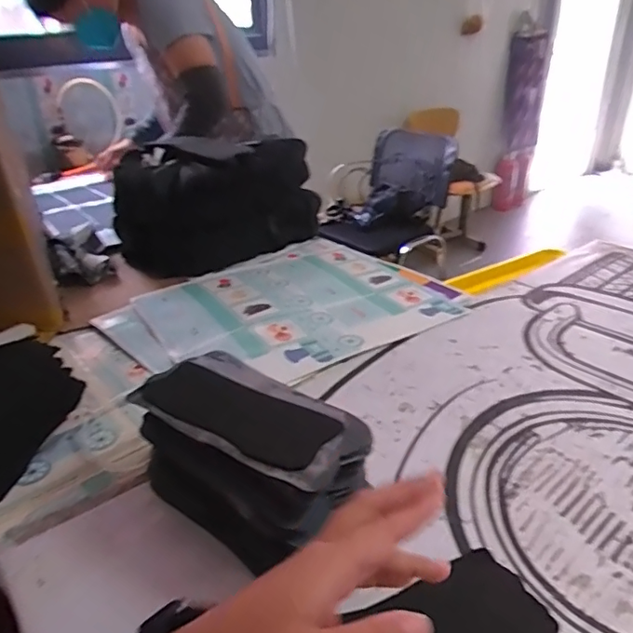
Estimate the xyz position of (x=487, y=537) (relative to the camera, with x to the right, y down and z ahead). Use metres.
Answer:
(0.164, 0.213, 0.511)

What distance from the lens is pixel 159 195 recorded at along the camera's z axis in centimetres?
100.9

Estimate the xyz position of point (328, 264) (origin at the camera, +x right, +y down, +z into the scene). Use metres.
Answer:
(0.024, -0.105, 1.079)

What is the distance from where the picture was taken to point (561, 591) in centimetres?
46.5

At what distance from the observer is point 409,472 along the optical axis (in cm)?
58.4

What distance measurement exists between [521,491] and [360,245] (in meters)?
1.595

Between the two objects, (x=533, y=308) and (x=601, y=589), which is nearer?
(x=601, y=589)

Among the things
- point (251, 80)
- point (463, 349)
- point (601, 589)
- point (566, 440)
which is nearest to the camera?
point (601, 589)

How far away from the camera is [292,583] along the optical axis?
0.822ft

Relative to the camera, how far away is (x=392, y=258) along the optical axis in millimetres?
2071

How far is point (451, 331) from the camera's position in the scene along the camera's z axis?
0.841 meters

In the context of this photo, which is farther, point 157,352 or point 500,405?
point 157,352

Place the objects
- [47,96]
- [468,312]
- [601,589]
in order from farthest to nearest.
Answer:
[47,96] > [468,312] > [601,589]

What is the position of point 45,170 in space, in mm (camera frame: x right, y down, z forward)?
(-864, -464, 1691)

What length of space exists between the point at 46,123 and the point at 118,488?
1527mm

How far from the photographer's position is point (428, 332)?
0.831 meters

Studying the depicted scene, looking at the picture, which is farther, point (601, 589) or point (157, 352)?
point (157, 352)

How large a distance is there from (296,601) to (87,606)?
340 mm

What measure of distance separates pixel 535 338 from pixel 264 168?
591 mm

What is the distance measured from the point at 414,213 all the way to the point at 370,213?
0.594 feet

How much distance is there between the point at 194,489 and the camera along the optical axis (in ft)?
1.903

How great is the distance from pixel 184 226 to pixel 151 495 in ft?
1.845

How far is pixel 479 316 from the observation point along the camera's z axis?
879mm
